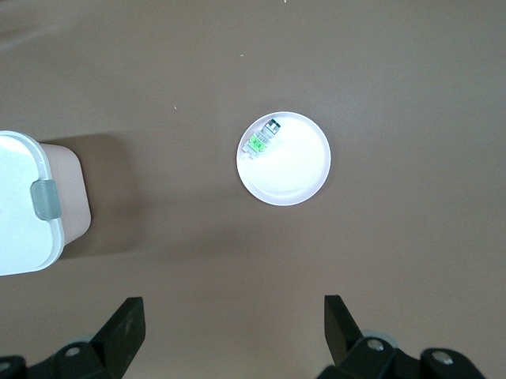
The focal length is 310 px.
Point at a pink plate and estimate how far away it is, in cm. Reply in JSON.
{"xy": [296, 174], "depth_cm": 61.3}
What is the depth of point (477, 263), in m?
0.62
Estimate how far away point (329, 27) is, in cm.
57.6
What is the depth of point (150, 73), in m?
0.60
